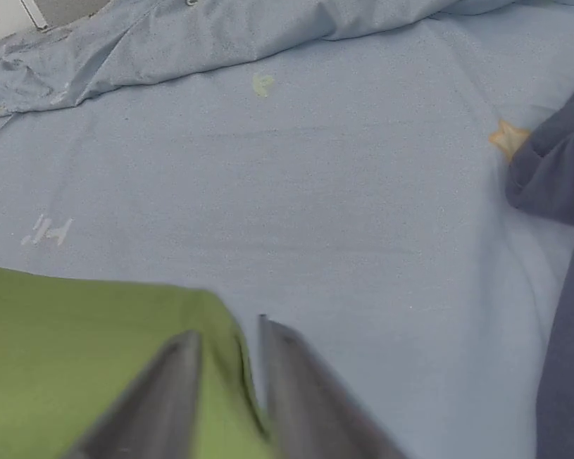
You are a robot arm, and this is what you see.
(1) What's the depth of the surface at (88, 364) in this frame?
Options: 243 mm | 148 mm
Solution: 148 mm
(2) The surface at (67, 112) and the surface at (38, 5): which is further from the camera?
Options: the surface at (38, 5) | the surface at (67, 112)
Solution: the surface at (38, 5)
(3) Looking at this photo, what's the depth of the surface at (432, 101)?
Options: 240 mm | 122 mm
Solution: 240 mm
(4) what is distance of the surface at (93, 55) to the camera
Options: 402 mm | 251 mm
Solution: 402 mm
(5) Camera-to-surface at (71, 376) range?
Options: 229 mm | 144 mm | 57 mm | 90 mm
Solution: 144 mm
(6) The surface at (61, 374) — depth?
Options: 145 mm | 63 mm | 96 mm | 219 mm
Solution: 145 mm
